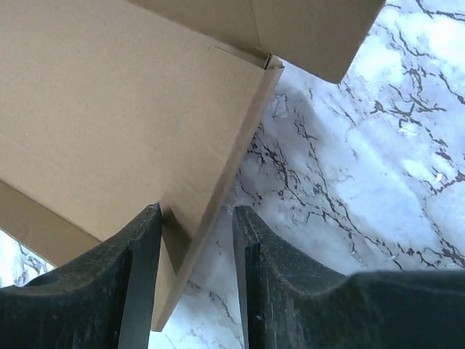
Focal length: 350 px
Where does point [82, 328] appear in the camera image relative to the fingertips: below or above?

below

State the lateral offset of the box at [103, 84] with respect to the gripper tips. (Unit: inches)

1.8 to the left

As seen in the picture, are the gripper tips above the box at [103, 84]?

no

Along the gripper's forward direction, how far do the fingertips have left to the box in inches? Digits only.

2.2

